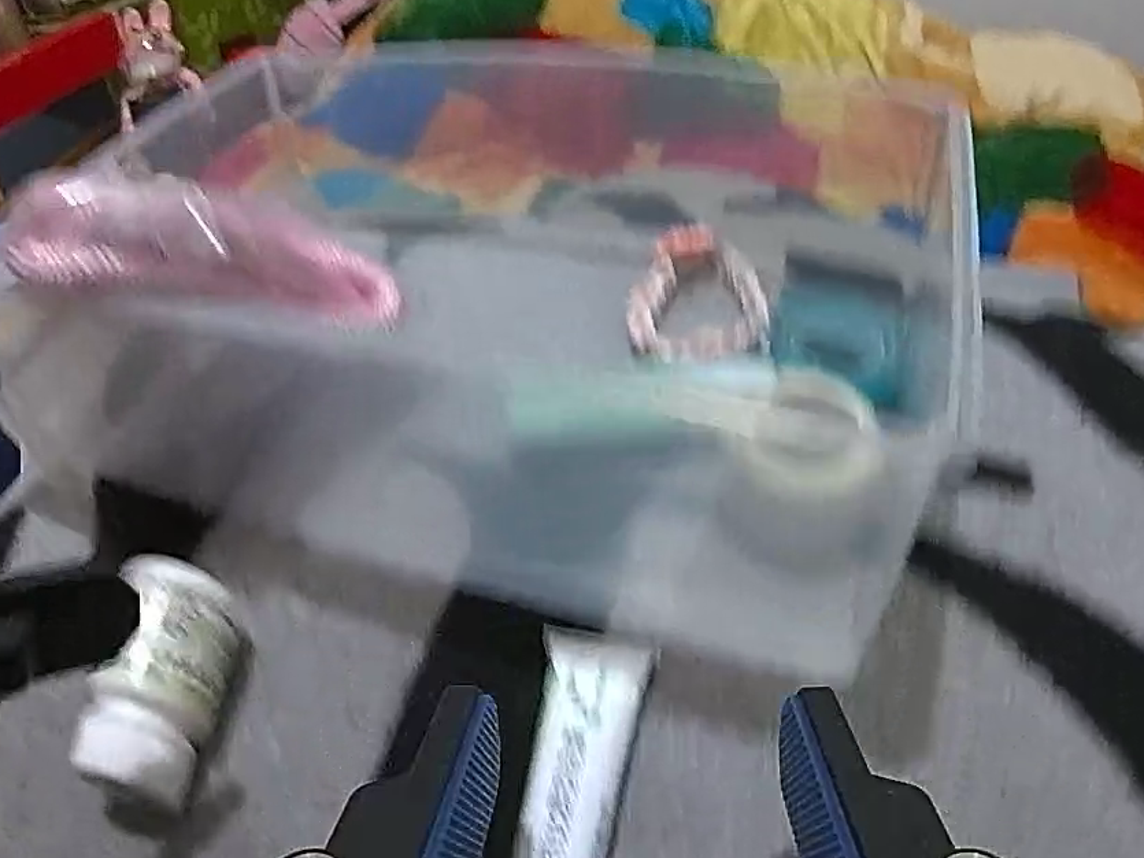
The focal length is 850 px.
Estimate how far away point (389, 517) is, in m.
0.182
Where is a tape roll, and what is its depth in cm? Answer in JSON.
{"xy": [806, 433], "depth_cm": 12.5}
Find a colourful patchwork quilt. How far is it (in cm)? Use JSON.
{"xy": [1061, 129], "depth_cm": 60.4}
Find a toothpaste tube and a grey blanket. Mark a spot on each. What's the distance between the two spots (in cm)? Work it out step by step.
Toothpaste tube: at (572, 802), depth ≈ 14.6 cm
Grey blanket: at (1128, 694), depth ≈ 16.3 cm
Offset across the image ≈ 12.2 cm
Depth offset = 16.3 − 14.6 = 1.7 cm
Total distance = √(offset across the image² + depth offset²) = √(12.2² + 1.7²) = 12.3 cm
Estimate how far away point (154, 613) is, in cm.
15.7
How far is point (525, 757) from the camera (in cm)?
16.3
